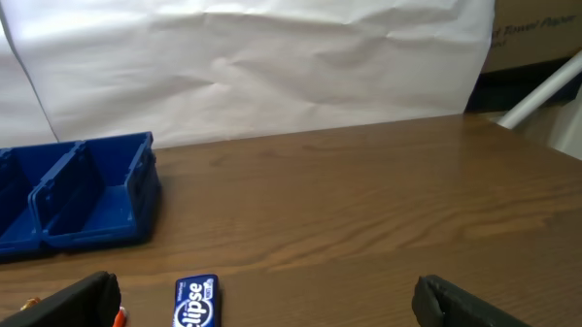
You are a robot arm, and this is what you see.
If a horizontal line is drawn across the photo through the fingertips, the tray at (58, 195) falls above it.
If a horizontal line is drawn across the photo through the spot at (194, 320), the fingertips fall above it.
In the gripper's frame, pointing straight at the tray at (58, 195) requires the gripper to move down.
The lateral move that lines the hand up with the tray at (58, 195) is 25 centimeters to the left.
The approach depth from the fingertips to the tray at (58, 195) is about 23 centimeters.
